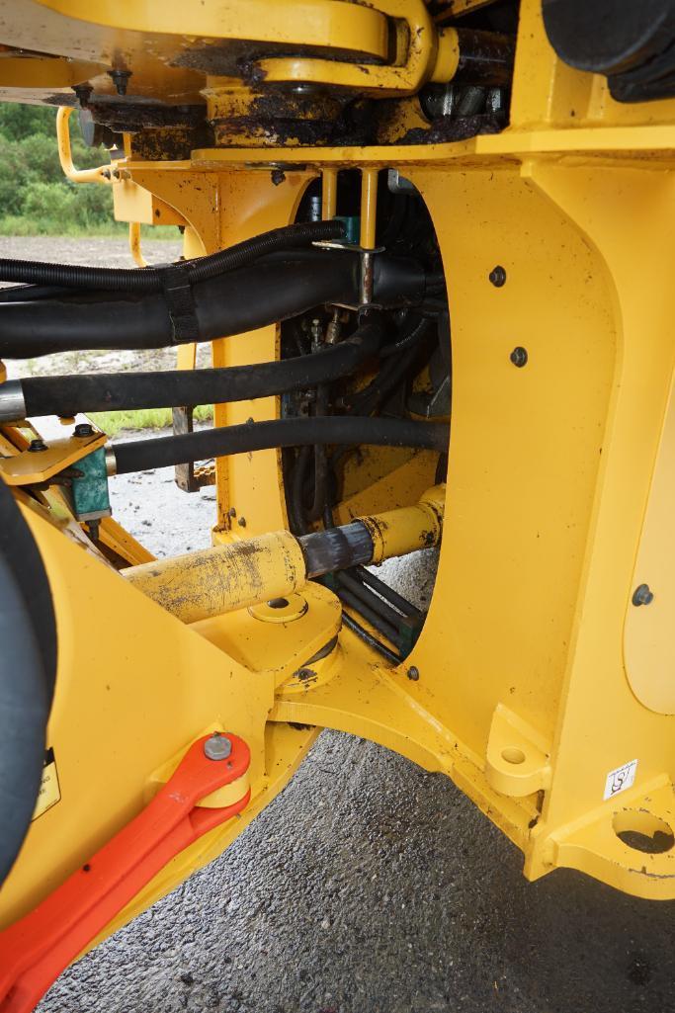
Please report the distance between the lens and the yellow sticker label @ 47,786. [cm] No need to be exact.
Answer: 139
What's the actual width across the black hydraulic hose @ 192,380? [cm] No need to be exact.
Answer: 5
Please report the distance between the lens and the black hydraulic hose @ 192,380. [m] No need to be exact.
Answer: 1.74
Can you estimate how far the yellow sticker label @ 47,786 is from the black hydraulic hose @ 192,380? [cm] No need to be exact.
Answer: 69
